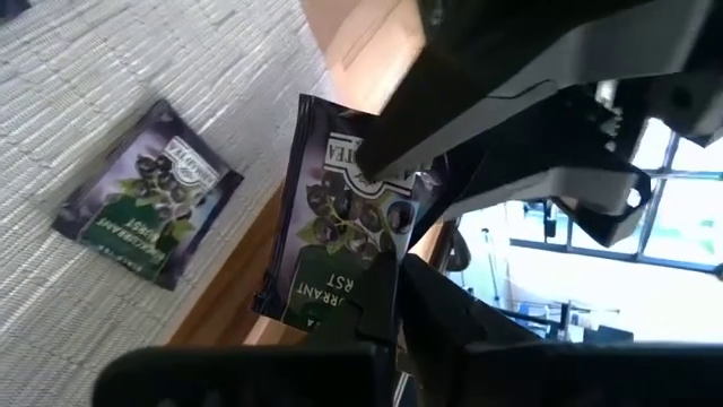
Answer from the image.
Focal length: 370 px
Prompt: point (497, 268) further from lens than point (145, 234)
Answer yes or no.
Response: Yes

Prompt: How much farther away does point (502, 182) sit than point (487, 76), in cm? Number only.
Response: 3.2

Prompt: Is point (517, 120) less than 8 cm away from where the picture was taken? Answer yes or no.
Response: No

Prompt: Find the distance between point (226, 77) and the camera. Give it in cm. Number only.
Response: 21.2

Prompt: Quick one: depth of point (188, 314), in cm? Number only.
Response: 20.5

